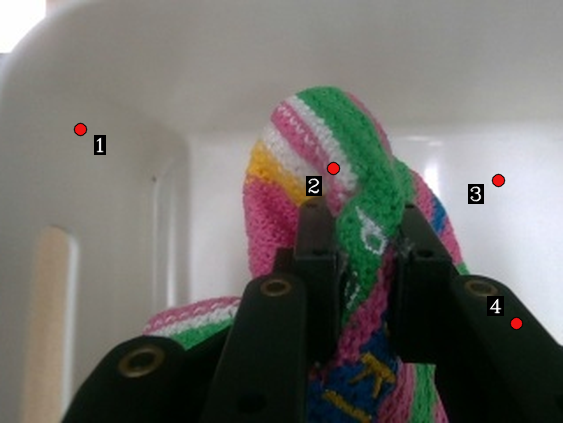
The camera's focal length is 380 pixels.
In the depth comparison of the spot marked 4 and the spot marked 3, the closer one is the spot marked 4.
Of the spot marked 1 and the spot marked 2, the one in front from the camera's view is the spot marked 2.
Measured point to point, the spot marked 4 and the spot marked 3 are 16 cm apart.
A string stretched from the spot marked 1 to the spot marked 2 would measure 9 cm.
